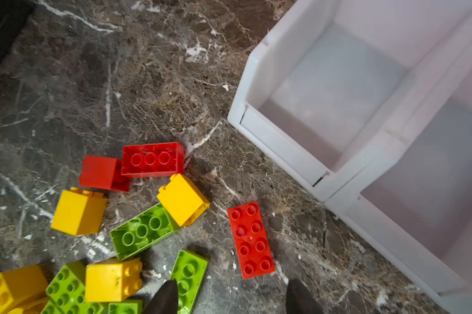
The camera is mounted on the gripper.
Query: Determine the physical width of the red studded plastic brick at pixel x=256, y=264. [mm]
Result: Approximately 31mm
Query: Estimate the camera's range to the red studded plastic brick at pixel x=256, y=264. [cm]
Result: Approximately 20.2cm
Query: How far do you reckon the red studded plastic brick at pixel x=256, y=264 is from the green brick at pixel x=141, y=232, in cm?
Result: Approximately 12.3cm
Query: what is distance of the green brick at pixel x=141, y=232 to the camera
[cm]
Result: Approximately 22.4cm
